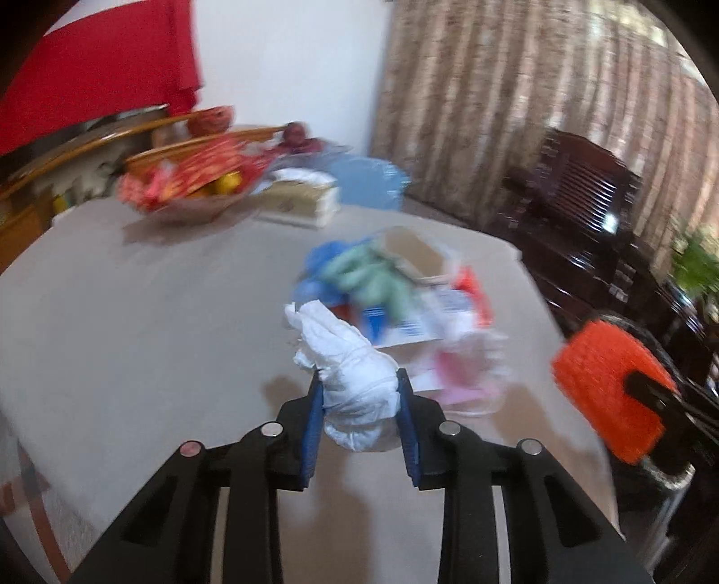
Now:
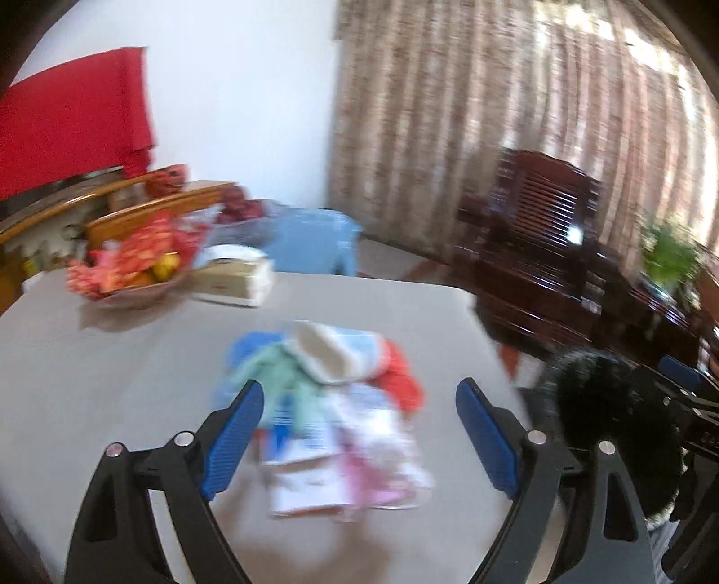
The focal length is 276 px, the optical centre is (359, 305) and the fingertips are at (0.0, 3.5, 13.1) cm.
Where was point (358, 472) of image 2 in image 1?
[444, 368]
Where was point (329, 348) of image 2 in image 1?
[427, 247]
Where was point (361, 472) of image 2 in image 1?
[447, 368]
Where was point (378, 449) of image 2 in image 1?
[470, 341]
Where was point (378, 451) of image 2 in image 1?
[470, 343]
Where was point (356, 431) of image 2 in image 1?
[447, 326]
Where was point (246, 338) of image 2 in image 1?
[326, 245]
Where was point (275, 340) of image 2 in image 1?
[363, 243]
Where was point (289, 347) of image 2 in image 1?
[380, 249]
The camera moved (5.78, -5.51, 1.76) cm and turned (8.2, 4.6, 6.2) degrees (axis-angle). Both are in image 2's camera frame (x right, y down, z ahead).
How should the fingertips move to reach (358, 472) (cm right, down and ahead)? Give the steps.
Match in image 1: (444, 368)
Lens distortion: too large to triangulate
Estimated depth ≈ 17.7 cm
Right of the camera ≈ -0.1 cm
Down from the camera ≈ 12.3 cm
Offset = (right, down, depth) - fingertips = (-0.1, 12.3, 17.7) - (0.0, 3.5, 13.1) = (-0.1, 8.8, 4.6) cm
Is that point where the fingertips would close? no
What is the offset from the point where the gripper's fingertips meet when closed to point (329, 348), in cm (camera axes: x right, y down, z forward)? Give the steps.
Match in image 1: (427, 247)
Lens distortion: small
Corrected for the turn = (427, 247) rotated by (-8.2, -4.6, -6.2) degrees = (398, 282)
Parallax in x = 398 - 329 = 69 px
Pixels from centre = 398 - 359 = 39 px
Depth = (focal length × move right - pixels from centre × move ahead) / parallax = (276 × 5.78 - 39 × 1.76) / 69 = (1595.28 - 68.64) / 69 = 1526.64 / 69 = 22.1 cm
Right of the camera = (x - centre x) × depth / focal length = (329 - 359) × 22.1 / 276 = -2.4 cm
Down from the camera = (y - centre y) × depth / focal length = (348 - 305) × 22.1 / 276 = 3.4 cm
Offset = (right, down, depth) - fingertips = (-2.4, 3.4, 22.1) - (0.0, 3.5, 13.1) = (-2.4, -0.1, 9.0) cm
Is that point where the fingertips would close? no
